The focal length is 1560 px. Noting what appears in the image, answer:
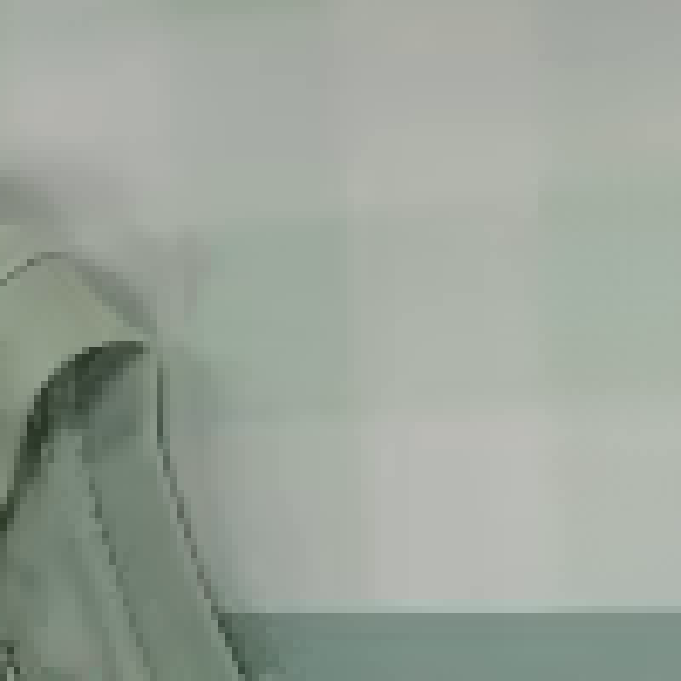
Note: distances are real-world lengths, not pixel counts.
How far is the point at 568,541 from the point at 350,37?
107mm

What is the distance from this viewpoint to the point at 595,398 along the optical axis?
0.297 metres

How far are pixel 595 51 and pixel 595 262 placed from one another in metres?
0.038

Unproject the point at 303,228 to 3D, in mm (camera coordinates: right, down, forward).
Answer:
(-8, -22, 323)

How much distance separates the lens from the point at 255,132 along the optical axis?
32.8 cm

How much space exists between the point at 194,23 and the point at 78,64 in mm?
29

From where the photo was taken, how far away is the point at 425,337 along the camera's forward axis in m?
0.312

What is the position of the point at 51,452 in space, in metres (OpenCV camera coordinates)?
(-0.065, 0.025, 0.351)

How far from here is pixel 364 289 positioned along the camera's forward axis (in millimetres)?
318

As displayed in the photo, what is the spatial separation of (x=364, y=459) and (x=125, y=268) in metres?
0.069

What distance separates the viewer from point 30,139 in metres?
0.352

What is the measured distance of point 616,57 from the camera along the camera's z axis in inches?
11.63

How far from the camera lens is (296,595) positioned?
0.325 metres

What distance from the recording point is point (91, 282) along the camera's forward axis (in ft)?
1.136

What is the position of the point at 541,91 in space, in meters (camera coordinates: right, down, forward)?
(0.037, -0.046, 0.301)

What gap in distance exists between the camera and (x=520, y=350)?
0.996 ft

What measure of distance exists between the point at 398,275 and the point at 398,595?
64mm
